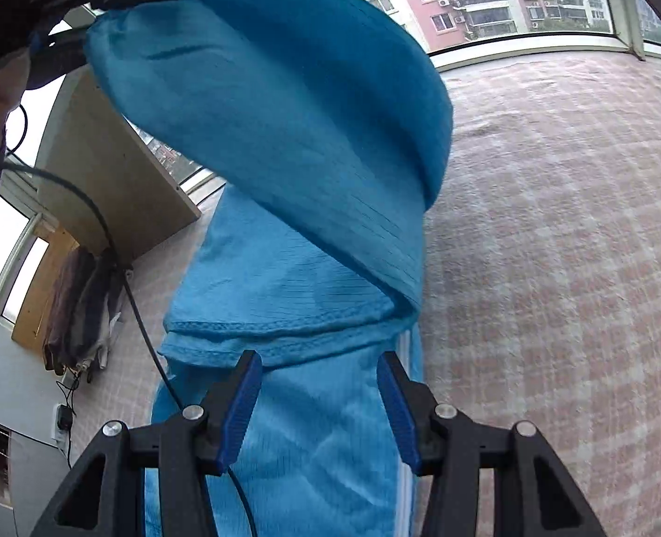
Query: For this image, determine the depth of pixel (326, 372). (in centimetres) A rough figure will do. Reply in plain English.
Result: The camera is 19 centimeters from pixel (326, 372).
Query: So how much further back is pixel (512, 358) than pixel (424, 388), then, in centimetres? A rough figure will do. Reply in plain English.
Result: Something like 6 centimeters.
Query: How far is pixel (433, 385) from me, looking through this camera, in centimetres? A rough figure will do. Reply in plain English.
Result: It's about 16 centimeters away.
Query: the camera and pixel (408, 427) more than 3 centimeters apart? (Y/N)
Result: Y
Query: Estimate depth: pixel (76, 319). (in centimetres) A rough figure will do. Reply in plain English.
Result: The depth is 43 centimeters.
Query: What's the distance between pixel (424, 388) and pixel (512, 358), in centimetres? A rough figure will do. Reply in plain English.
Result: My estimate is 10 centimeters.
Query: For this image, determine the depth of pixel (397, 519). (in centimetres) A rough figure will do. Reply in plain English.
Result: Looks like 11 centimeters.
